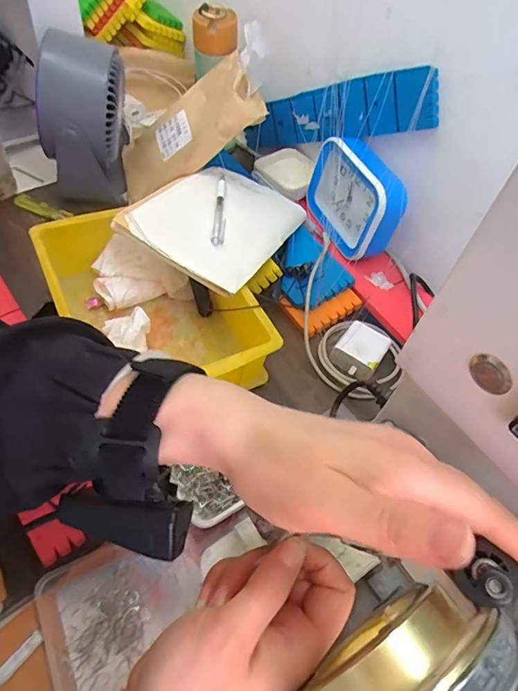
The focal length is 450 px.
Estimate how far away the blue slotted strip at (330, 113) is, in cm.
60.0
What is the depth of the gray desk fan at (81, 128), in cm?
58.1
